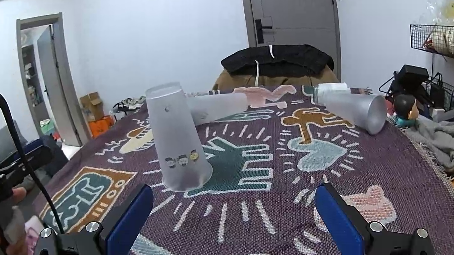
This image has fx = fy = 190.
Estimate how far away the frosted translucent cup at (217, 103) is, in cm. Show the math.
True size ≈ 6.5 cm
Edges: (215, 94), (221, 118)
Apparent size = √((221 − 215)² + (118 − 94)²) = 25 px
Distance = focal length × true size ÷ apparent size = 190 × 6.5 ÷ 25 = 49.4 cm
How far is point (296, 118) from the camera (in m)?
0.459
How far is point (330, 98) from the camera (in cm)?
44.8
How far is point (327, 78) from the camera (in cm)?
67.6
